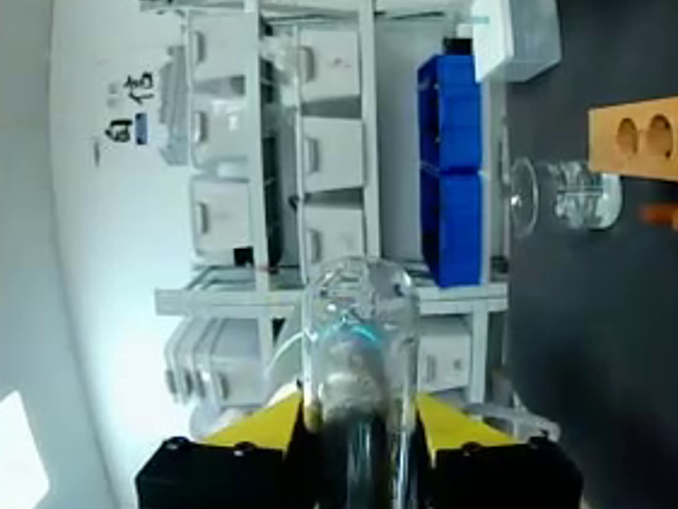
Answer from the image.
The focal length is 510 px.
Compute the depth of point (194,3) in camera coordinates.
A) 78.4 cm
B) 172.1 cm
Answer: B) 172.1 cm
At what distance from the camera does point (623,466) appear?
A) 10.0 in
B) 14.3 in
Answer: B) 14.3 in
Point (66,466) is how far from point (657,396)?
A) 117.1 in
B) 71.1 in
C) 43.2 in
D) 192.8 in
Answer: A) 117.1 in
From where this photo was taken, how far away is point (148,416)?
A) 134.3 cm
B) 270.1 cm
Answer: B) 270.1 cm
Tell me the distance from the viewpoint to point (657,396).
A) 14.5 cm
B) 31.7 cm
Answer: B) 31.7 cm
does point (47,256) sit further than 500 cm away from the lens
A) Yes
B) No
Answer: B) No
